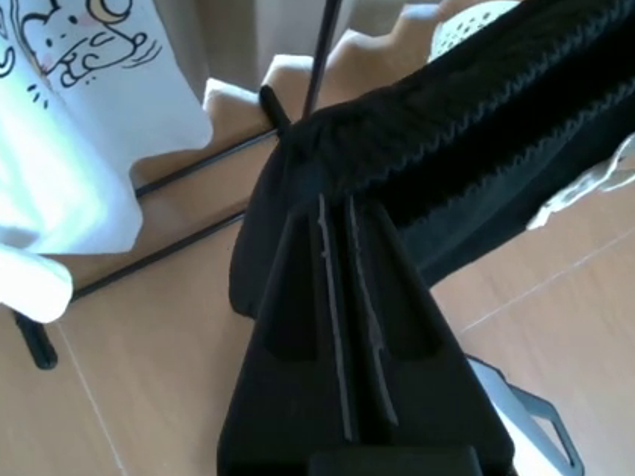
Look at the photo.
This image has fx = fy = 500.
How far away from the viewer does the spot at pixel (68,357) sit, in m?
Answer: The camera is 1.138 metres from the spot at pixel (68,357).
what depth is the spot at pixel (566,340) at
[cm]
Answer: Approximately 129.1 centimetres.
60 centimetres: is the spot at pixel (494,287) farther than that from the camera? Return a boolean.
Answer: True
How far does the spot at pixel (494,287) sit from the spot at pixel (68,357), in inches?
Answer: Straight line: 41.4 inches.
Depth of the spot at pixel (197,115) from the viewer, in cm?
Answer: The depth is 83.9 centimetres.
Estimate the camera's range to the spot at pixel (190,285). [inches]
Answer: Its depth is about 47.4 inches.
